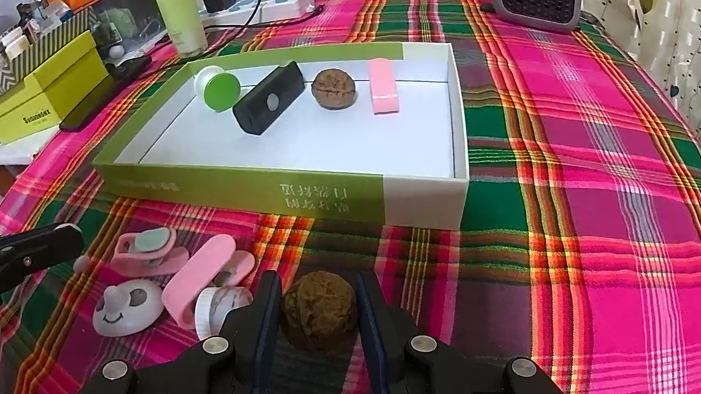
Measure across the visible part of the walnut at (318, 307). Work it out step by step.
Real span ≈ 2.7 cm
Endpoints: (317, 270), (320, 350)
Span in the image = sqrt((320 - 317)^2 + (350 - 270)^2) = 80 px
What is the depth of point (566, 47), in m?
0.27
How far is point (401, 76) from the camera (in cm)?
24.9
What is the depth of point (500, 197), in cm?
16.1
